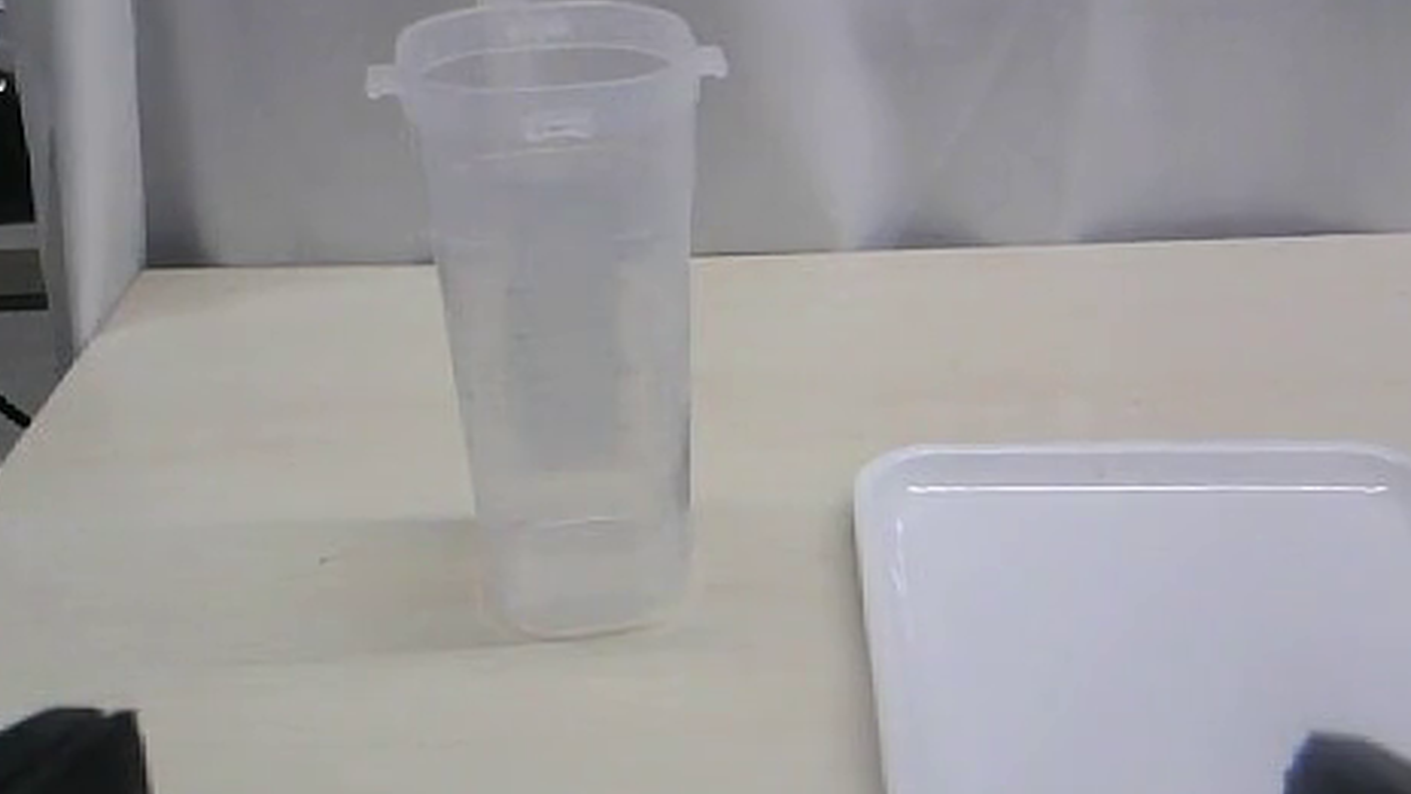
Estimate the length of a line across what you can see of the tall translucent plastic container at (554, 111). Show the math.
Physical size ≈ 17.5 cm
Edge pixels: (530, 7), (669, 605)
Size in the image = sqrt((669 - 530)^2 + (605 - 7)^2) = 614 px
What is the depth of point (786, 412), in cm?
55.8
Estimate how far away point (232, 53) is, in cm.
63.5
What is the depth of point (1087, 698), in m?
0.414
